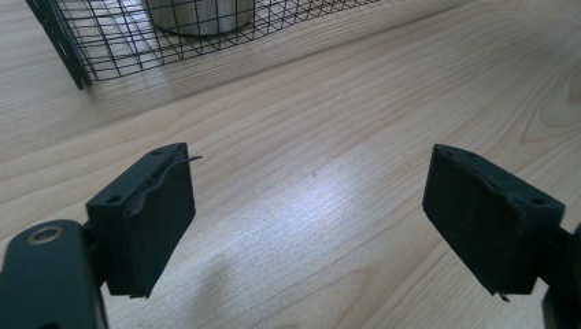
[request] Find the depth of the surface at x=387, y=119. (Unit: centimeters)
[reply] 18.9 centimeters
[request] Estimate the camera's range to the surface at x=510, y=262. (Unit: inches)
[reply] 2.7 inches
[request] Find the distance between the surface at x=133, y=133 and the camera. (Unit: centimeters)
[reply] 16.5 centimeters
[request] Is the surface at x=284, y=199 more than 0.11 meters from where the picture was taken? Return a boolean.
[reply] true
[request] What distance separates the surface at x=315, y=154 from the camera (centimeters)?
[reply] 16.8 centimeters
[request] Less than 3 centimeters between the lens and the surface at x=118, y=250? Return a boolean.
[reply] false
